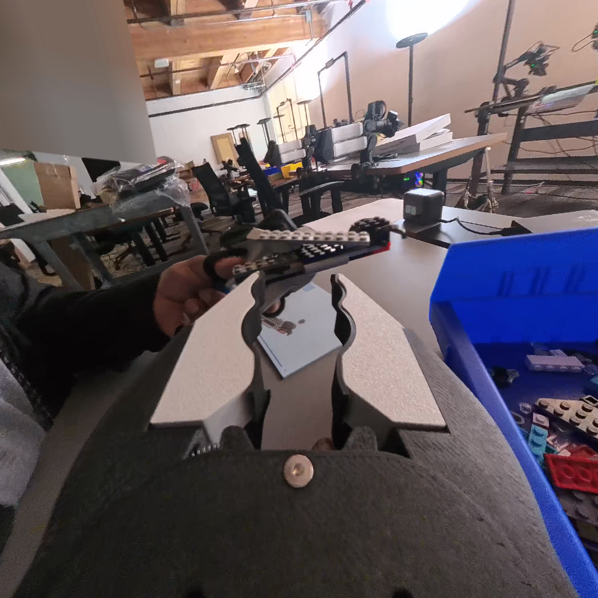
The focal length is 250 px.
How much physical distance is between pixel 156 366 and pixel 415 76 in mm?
5288

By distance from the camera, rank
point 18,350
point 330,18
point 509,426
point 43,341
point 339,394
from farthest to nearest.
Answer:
point 330,18 → point 43,341 → point 18,350 → point 509,426 → point 339,394

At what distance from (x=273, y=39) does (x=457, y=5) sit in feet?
10.631

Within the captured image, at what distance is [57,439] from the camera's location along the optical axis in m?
0.253

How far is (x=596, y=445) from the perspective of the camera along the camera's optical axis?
0.157m

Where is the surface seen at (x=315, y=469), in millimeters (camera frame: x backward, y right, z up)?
(-51, 3, -35)

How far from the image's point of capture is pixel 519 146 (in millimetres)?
2695

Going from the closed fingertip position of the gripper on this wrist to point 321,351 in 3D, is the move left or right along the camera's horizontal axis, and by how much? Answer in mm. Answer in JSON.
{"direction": "right", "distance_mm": 26}

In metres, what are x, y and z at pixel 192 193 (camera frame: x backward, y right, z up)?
(-4.701, -1.987, 1.975)

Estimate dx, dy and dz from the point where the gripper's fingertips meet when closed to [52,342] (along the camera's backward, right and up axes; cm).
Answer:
(-14.5, -29.1, -6.6)

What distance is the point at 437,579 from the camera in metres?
0.039

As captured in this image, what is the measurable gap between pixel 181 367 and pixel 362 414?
55 mm

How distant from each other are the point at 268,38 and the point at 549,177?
17.145ft

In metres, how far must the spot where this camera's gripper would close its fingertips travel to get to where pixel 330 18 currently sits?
6.986

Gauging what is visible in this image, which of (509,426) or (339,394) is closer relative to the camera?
(339,394)

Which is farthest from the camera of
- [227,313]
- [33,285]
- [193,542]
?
[33,285]

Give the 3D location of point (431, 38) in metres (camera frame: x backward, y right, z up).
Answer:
(-3.364, 1.781, 3.498)

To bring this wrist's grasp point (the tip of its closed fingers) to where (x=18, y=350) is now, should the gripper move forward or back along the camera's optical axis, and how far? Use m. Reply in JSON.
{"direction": "forward", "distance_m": 0.118}

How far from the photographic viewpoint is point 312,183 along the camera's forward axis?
5.845ft

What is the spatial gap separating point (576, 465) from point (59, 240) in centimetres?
300.7

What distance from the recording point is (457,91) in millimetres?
3349

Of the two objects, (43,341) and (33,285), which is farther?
(33,285)

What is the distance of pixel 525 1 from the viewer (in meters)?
2.523

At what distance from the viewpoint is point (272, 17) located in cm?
451.0

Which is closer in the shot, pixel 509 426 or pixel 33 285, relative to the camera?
pixel 509 426

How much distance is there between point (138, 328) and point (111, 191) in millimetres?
1681

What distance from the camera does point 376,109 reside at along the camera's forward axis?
118.9 centimetres
